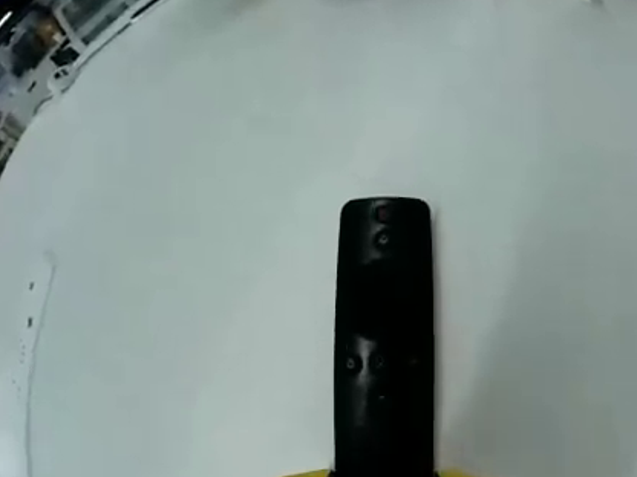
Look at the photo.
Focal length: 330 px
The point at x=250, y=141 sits 18.1 cm from the camera.
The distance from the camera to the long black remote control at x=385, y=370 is 9.7 cm.
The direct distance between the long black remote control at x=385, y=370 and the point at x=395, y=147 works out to 10.7 cm.
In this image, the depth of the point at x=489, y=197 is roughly 13.2 cm.
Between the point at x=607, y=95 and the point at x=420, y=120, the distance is 14.4 cm.
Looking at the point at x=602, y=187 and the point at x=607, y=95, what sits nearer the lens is the point at x=602, y=187.
